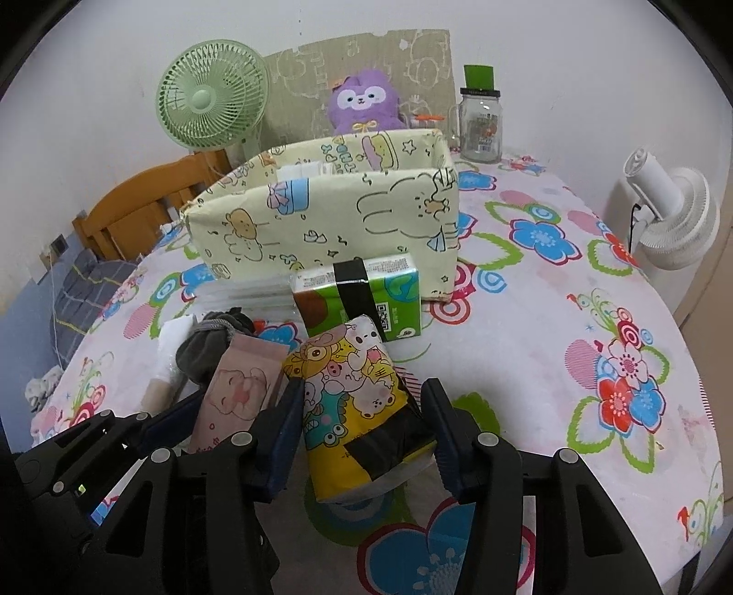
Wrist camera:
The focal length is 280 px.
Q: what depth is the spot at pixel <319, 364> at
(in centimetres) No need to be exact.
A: 12cm or so.
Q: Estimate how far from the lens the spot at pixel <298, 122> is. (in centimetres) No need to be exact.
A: Its depth is about 53cm.
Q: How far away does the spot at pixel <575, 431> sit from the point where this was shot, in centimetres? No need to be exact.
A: 12cm, roughly.
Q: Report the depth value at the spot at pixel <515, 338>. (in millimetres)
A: The spot at pixel <515, 338> sits about 171mm away.
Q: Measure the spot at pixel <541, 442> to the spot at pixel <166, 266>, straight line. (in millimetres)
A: Estimated: 461mm.
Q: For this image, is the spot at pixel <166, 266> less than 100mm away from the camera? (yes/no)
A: No.
